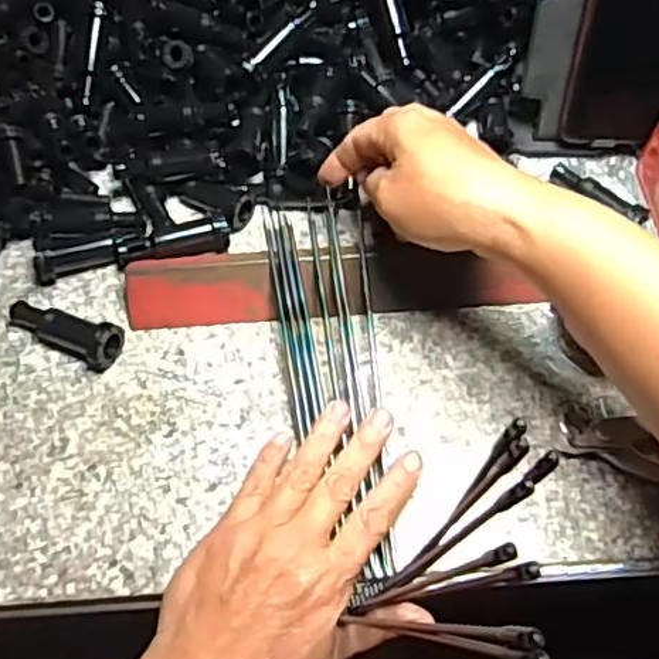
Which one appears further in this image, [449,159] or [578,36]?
[578,36]

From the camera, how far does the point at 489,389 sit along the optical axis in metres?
0.451

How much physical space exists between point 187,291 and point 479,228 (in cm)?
18.4

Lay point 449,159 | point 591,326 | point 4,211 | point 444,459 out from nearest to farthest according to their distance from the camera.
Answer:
point 591,326, point 449,159, point 444,459, point 4,211

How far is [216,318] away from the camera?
470mm

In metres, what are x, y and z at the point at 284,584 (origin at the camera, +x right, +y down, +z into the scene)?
(-0.020, 0.115, 0.363)

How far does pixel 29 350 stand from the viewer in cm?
45.7

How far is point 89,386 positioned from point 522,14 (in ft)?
1.190

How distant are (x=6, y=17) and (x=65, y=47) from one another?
0.048 metres

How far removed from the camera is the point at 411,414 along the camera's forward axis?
44.3 cm

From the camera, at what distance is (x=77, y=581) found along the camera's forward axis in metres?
0.394

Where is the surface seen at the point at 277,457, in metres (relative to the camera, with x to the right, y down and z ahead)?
(-0.027, 0.066, 0.415)

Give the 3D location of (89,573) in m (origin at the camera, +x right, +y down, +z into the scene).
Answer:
(-0.118, 0.120, 0.396)

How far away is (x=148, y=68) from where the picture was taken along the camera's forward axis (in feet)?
1.720

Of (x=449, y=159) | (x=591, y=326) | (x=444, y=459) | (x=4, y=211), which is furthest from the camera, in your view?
(x=4, y=211)

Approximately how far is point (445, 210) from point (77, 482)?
0.236 m

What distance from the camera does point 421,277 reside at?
1.551ft

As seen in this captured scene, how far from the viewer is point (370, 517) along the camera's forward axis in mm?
387

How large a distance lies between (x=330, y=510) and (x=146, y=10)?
36.3 centimetres

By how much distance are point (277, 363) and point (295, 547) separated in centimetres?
11.9

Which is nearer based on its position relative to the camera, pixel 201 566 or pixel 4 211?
pixel 201 566

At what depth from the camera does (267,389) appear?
1.474 ft

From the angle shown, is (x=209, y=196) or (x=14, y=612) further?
(x=209, y=196)
